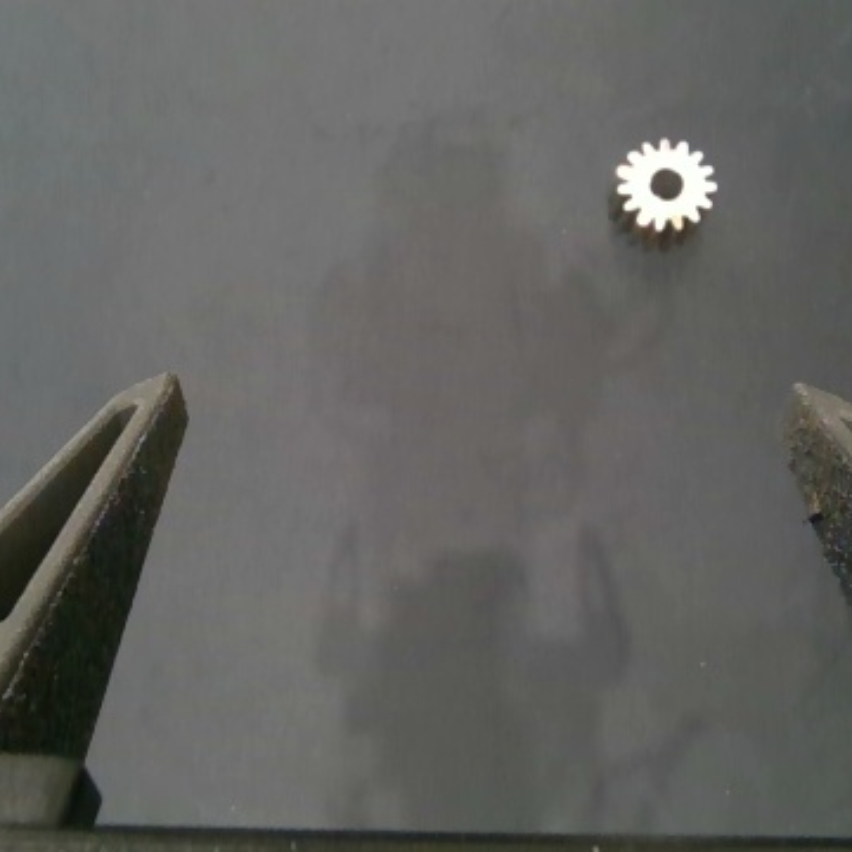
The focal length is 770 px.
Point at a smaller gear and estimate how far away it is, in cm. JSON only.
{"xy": [663, 197], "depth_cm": 34.5}
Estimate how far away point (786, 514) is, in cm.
33.8
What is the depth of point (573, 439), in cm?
34.9
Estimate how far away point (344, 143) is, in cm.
37.5
